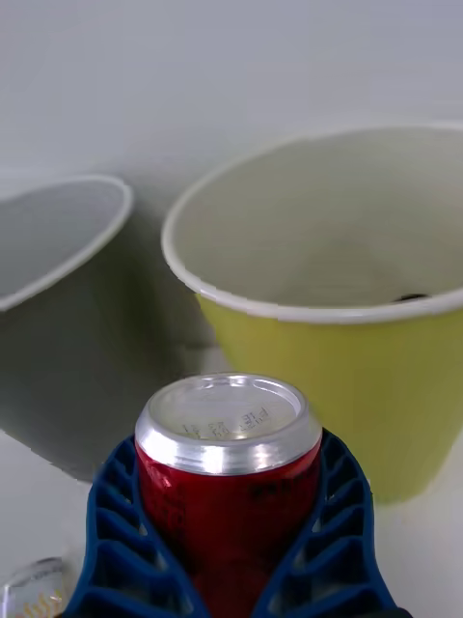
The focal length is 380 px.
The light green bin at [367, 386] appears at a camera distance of 0.171 m.
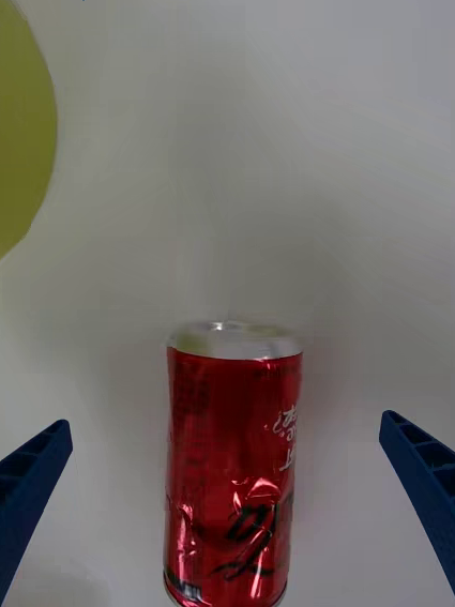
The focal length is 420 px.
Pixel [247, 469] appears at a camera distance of 0.145 m.
